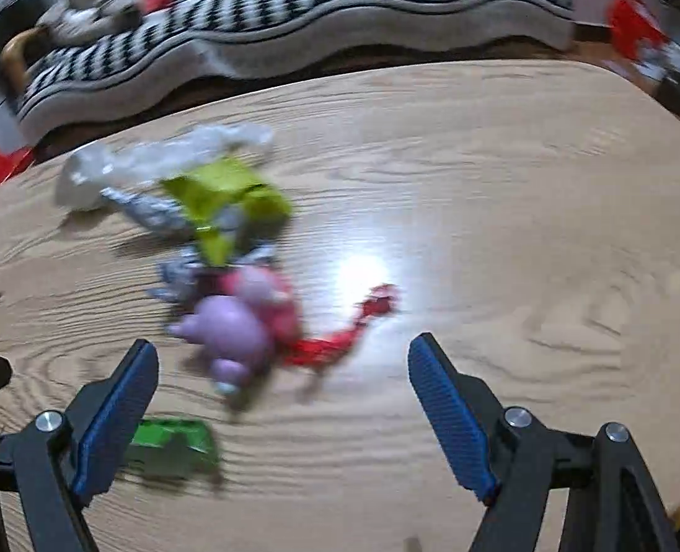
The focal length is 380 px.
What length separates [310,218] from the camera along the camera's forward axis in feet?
1.00

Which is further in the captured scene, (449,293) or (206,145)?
(206,145)

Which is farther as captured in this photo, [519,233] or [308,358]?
[519,233]

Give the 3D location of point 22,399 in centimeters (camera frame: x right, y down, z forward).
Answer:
(-26.0, 11.4, 22.4)

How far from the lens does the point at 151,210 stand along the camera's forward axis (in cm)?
29.0

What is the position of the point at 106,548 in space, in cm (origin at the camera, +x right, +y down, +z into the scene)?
(-13.6, 17.9, 15.9)

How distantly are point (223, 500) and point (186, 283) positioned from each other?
0.474 ft

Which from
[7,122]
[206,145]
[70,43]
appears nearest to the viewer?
[206,145]

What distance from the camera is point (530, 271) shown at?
0.25 metres

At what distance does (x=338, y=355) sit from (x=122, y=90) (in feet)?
3.02

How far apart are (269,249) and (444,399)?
0.19 metres

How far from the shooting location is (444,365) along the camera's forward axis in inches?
4.11

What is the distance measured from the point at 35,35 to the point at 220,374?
4.358 feet

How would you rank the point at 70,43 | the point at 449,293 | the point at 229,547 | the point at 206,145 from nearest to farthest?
the point at 229,547
the point at 449,293
the point at 206,145
the point at 70,43

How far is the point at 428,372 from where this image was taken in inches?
4.24

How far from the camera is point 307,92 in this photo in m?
0.43

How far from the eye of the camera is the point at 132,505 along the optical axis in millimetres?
179

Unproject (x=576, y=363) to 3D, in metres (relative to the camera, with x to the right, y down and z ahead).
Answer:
(0.152, 0.058, 0.204)

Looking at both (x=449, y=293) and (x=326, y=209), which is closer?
(x=449, y=293)

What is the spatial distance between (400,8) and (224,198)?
76.8 cm

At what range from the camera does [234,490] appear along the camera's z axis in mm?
187

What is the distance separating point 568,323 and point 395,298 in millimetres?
122

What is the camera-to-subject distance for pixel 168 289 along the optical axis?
0.25m
